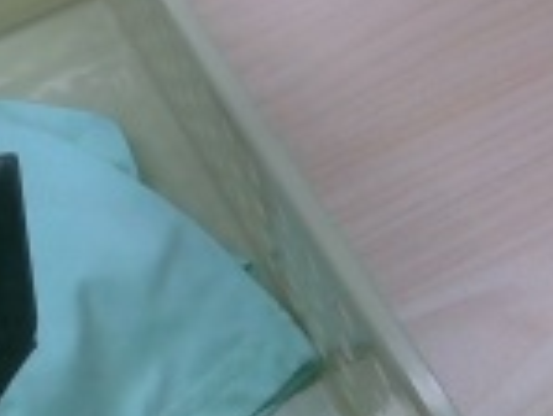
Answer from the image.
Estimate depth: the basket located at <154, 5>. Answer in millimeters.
About 231mm.
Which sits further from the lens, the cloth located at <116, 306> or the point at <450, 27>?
The point at <450, 27>.
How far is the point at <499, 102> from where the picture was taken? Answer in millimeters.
About 283mm.
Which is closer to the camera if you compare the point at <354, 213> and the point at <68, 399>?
The point at <68, 399>.
